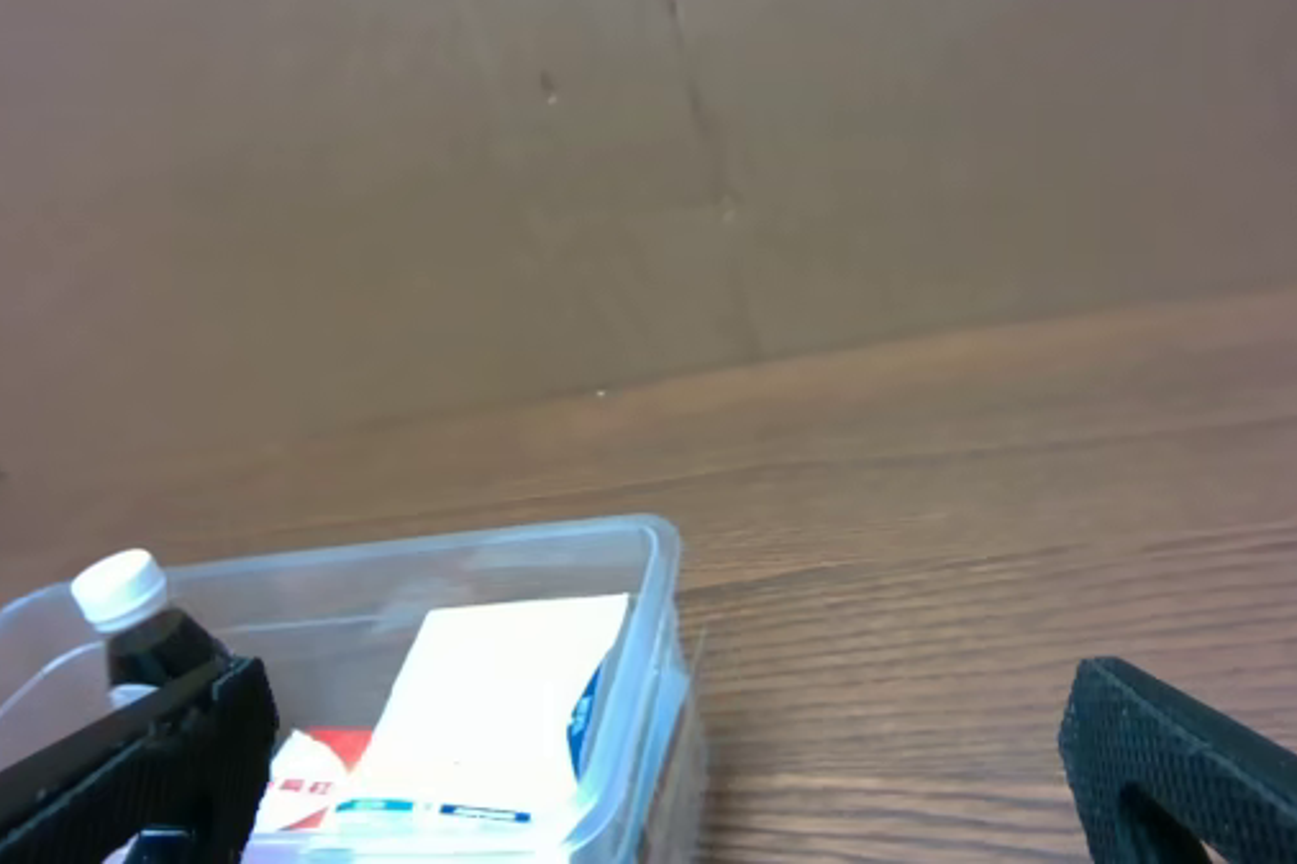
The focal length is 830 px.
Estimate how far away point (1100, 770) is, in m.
0.087
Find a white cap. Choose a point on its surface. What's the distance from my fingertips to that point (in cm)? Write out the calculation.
Where the fingertips would meet: at (654, 704), depth ≈ 9.5 cm
White cap: at (119, 590), depth ≈ 33.1 cm
Ahead = object depth − fingertip depth = 33.1 − 9.5 = 23.6 cm
Right of the fingertips ≈ -21.6 cm
Down from the fingertips ≈ 4.2 cm
Straight-line distance = √(ahead² + right² + down²) = √(23.6² + (-21.6)² + 4.2²) = 32.3 cm
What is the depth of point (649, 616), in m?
0.257
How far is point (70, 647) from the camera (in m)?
0.375
